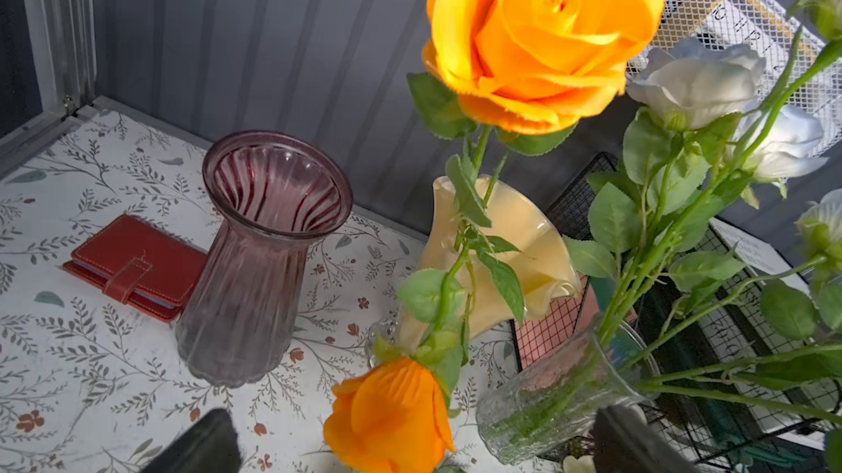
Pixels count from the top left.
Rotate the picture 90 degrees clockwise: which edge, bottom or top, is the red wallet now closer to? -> top
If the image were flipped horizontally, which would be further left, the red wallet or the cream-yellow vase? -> the cream-yellow vase
